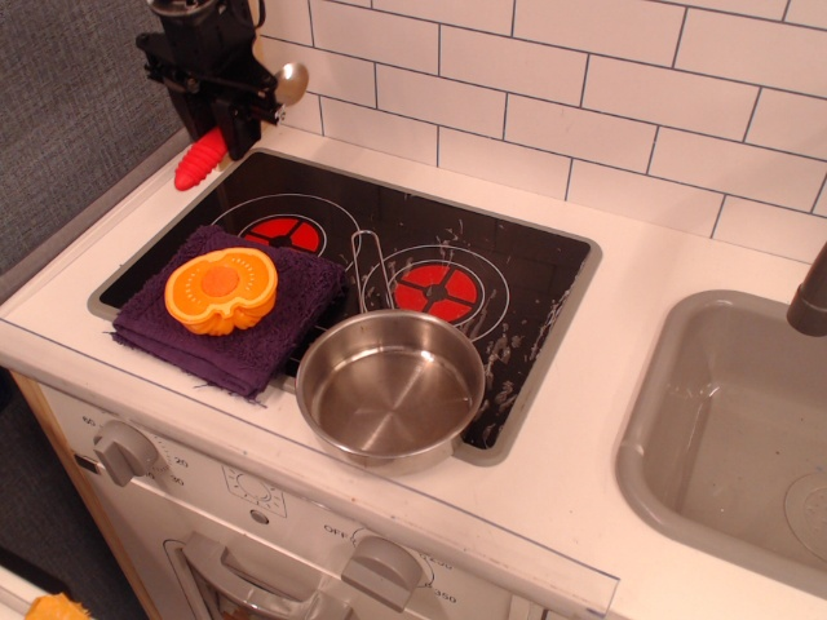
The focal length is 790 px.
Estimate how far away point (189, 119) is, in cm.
49.8
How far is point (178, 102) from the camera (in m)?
0.489
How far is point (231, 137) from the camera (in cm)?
48.8
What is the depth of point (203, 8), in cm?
42.4
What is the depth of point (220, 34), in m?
0.451
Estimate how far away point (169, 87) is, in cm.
48.2
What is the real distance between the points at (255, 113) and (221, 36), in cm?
4.6
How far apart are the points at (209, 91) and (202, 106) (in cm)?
2.6
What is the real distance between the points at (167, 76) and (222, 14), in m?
0.062
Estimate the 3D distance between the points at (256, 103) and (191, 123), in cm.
5.7
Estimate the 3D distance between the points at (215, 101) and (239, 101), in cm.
2.4
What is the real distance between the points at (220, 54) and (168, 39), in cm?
3.0
